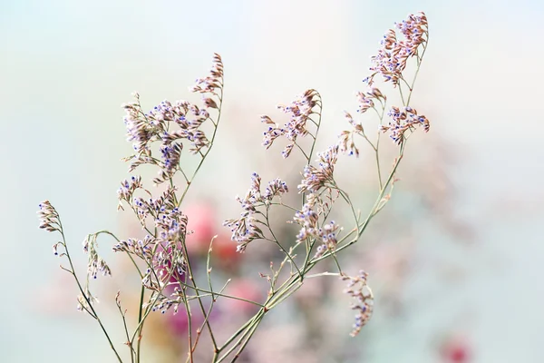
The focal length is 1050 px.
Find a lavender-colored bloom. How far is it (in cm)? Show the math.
Position in the image: (249, 210)
Edges: (237, 250), (276, 178)
Apparent span = √((276 - 237)² + (250 - 178)²) = 82 px
Actual span ≈ 3.8 cm
Depth = focal length × actual span / apparent span = 1050 × 3.8 / 82 = 48.7 cm
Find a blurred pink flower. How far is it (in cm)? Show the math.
Position in the image: (200, 227)
Edges: (199, 253), (201, 203)
Apparent span = √((201 - 199)² + (253 - 203)²) = 50 px
Actual span ≈ 3.4 cm
Depth = focal length × actual span / apparent span = 1050 × 3.4 / 50 = 71.4 cm
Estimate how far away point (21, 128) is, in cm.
81.4
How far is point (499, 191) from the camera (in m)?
0.861
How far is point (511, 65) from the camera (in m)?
0.871
